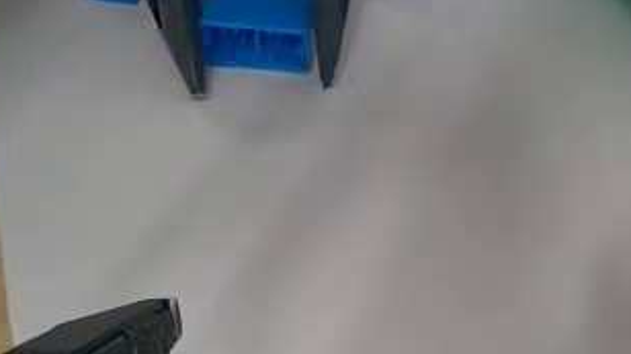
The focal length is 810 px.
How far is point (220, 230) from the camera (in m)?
0.198
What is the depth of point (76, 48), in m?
0.229
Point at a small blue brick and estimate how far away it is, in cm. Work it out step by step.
Position in the image: (257, 27)
Endpoints: (199, 23), (310, 32)
Size in pixels = sqrt((310 - 199)^2 + (32 - 23)^2) = 111 px
True size: about 3.0 cm
Depth = focal length * true size / size in pixels = 810 * 3.0 / 111 = 21.9 cm
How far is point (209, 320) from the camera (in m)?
0.183
